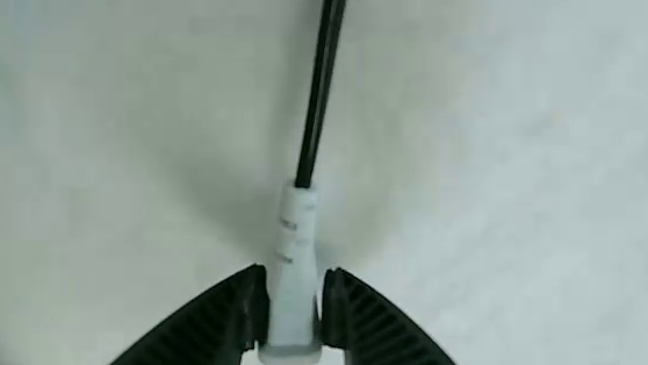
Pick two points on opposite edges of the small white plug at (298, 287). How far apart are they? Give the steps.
Physical size ≈ 1.2 cm
Opposite edges: (267, 284), (317, 290)
Size in the image = √((317 - 267)² + (290 - 284)²) = 50 px
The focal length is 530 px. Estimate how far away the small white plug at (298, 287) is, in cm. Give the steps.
Distance = focal length · physical size / size in the image = 530 · 1.2 / 50 = 12.7 cm
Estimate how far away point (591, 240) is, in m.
0.115
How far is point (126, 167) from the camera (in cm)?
12.1
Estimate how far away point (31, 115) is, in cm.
11.7
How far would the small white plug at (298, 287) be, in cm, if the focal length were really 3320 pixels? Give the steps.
Distance = focal length · physical size / size in the image = 3320 · 1.2 / 50 = 79.7 cm
